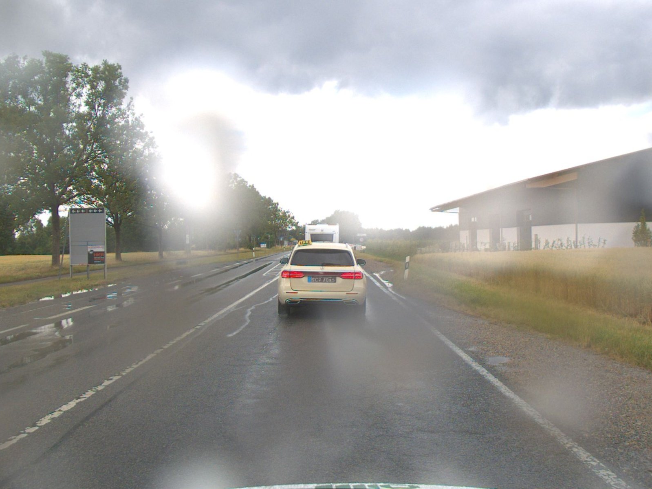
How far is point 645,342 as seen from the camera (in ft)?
30.8

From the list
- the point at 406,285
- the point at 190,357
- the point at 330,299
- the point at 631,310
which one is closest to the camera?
the point at 190,357

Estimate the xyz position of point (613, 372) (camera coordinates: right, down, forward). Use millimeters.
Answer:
(3673, 1561, 8373)

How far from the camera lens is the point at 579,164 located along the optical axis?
61.1 m

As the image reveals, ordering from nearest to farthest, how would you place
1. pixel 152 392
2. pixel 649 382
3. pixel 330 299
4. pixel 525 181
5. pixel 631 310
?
pixel 152 392, pixel 649 382, pixel 330 299, pixel 631 310, pixel 525 181

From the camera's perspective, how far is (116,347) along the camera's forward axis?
968 centimetres

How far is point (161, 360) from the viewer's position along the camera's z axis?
28.3ft

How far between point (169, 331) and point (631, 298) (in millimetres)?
10719

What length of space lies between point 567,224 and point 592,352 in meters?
59.4

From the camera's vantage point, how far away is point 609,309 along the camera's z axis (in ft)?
53.7

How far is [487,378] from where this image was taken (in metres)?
7.48

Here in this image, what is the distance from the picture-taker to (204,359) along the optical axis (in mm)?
8579

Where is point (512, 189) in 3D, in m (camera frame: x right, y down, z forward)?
(21.65, -6.08, 76.21)

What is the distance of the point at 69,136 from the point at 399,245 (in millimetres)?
38169

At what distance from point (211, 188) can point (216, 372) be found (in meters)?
66.7

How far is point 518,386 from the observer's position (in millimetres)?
7103

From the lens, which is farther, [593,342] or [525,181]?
[525,181]

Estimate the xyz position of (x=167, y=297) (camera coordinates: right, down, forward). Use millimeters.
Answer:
(-4545, 1452, 18934)

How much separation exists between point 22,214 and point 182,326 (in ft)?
99.9

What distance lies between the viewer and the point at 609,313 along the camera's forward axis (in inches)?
576

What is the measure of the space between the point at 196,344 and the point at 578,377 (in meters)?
5.33

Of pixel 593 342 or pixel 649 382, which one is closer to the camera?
pixel 649 382
